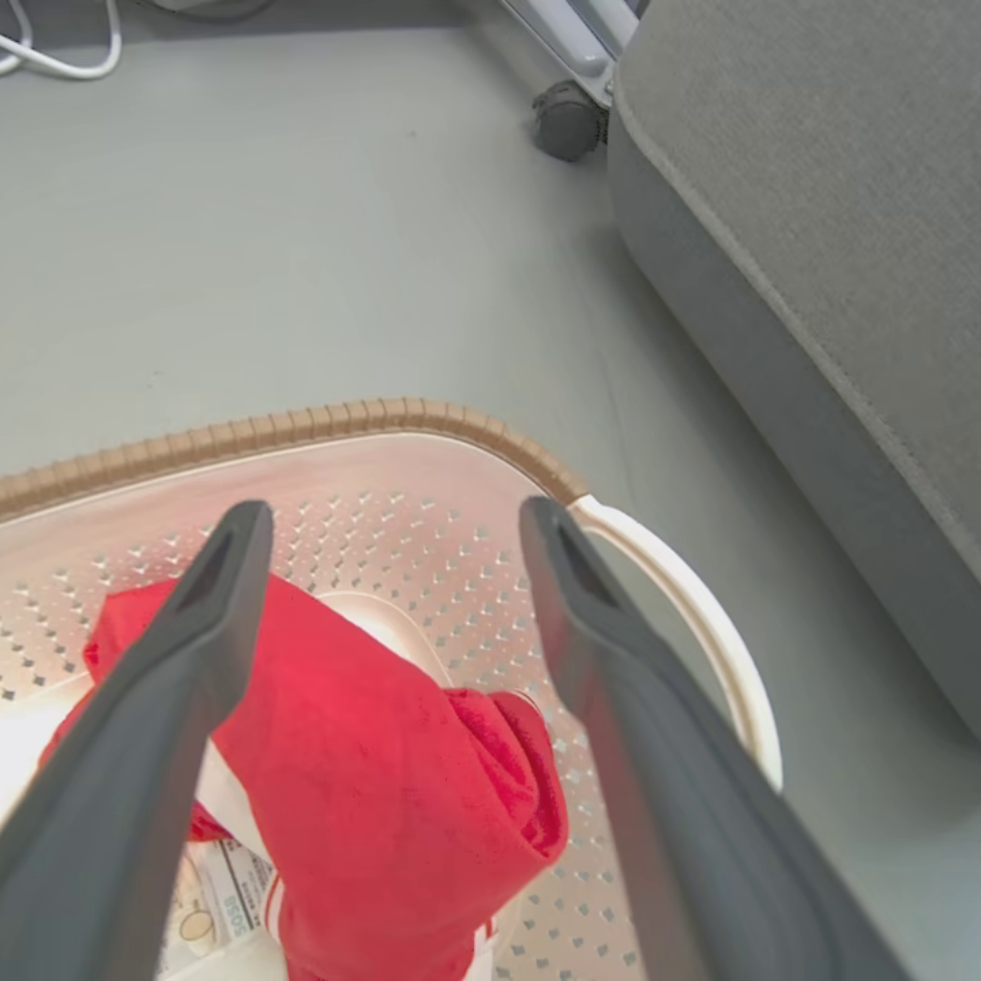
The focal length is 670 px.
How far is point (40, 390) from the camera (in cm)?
36.5
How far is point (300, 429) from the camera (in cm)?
21.7
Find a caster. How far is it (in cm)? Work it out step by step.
Pixel: (567, 119)
Opposite edges: (539, 94), (595, 150)
Apparent size = sqrt((595 - 539)**2 + (150 - 94)**2) = 79 px
Actual size ~ 6.8 cm
Distance from the camera = focal length * actual size / apparent size = 670 * 6.8 / 79 = 57.7 cm
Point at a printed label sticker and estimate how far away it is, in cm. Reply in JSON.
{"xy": [215, 912], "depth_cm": 26.8}
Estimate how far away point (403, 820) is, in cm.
19.0
